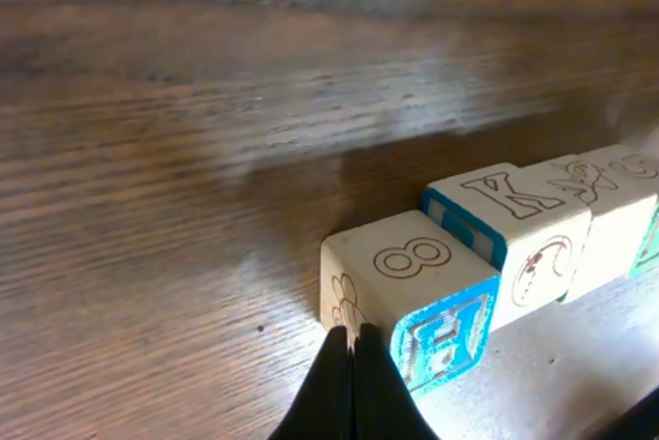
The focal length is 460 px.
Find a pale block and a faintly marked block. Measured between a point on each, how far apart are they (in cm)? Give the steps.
Pale block: at (494, 205), depth ≈ 11.1 cm
Faintly marked block: at (407, 282), depth ≈ 9.6 cm
Offset across the image ≈ 2.8 cm
Depth offset = 11.1 − 9.6 = 1.5 cm
Total distance = √(offset across the image² + depth offset²) = √(2.8² + 1.5²) = 3.2 cm
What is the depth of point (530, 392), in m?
0.227
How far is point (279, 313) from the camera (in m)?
0.114
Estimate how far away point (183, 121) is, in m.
0.082
